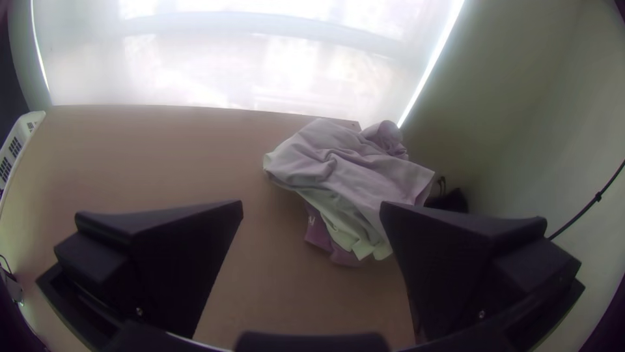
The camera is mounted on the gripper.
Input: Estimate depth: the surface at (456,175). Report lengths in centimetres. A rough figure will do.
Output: 127 cm.
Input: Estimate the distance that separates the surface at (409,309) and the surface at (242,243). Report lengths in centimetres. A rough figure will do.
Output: 33 cm.
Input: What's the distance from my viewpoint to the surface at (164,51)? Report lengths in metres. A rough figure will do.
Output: 0.61 m.
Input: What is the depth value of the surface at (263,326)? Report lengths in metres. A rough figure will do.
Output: 0.26 m.
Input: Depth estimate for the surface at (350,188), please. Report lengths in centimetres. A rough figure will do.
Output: 34 cm.
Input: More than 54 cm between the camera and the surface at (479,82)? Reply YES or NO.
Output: YES.
